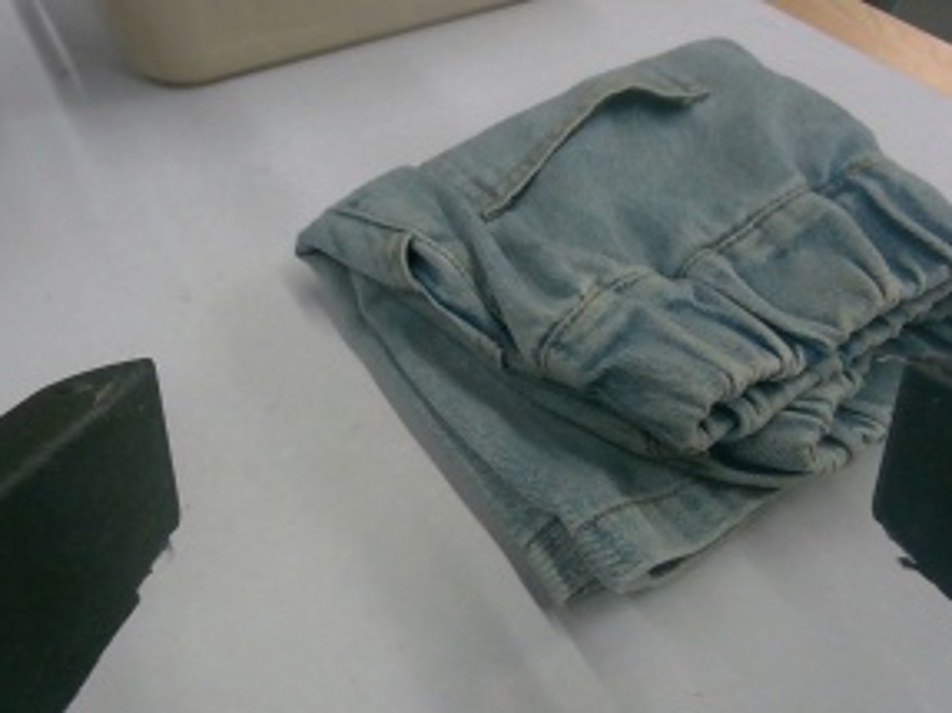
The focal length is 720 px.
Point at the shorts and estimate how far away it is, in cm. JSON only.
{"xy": [668, 283], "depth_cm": 19.5}
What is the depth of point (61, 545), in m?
0.06
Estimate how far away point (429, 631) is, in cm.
18.3
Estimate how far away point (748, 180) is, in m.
0.22
